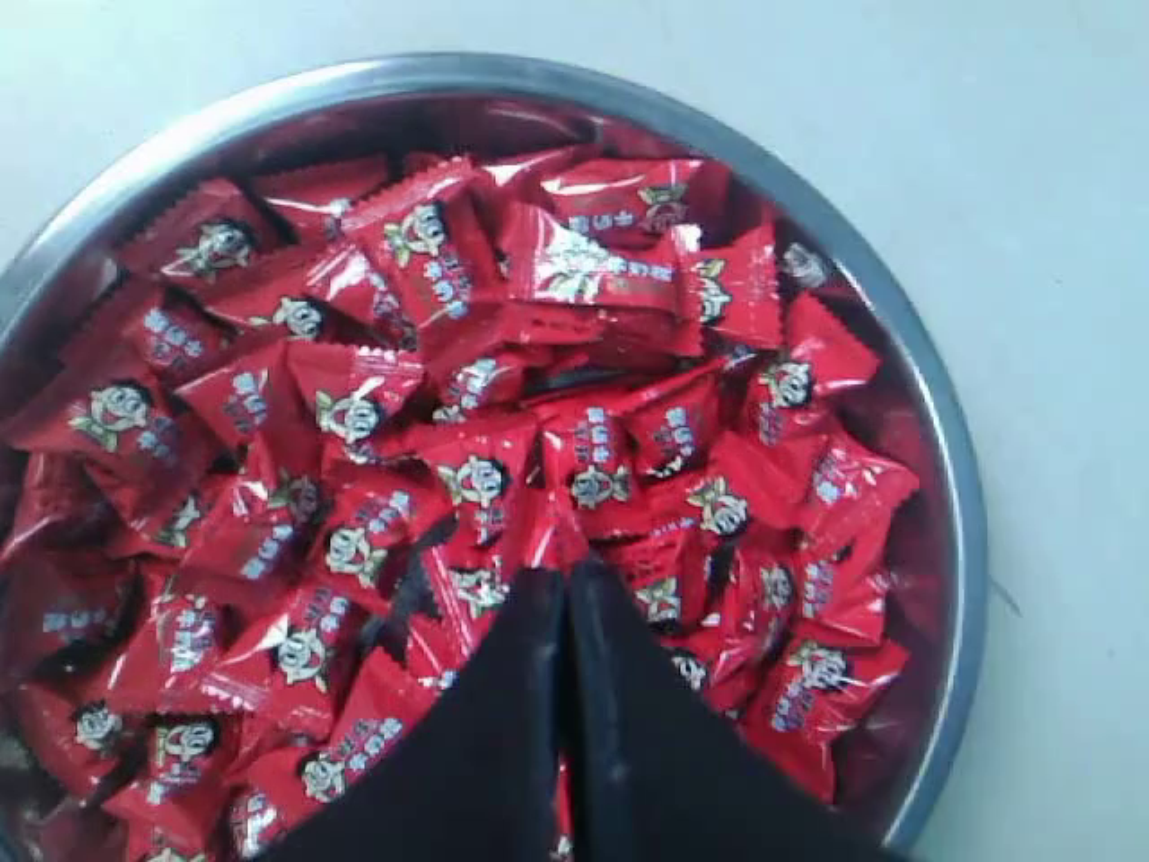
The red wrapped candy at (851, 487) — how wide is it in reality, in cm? approx. 1.8 cm
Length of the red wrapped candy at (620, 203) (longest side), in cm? approx. 3.9 cm
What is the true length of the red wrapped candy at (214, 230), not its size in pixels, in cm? approx. 2.5 cm
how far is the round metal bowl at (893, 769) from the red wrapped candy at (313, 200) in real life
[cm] approx. 18.9 cm
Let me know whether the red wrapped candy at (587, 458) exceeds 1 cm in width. yes
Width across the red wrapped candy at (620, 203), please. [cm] approx. 1.9 cm
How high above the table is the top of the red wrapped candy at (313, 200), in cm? approx. 2.4 cm
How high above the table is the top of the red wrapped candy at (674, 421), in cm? approx. 2.3 cm
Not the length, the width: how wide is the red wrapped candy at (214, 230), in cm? approx. 1.7 cm
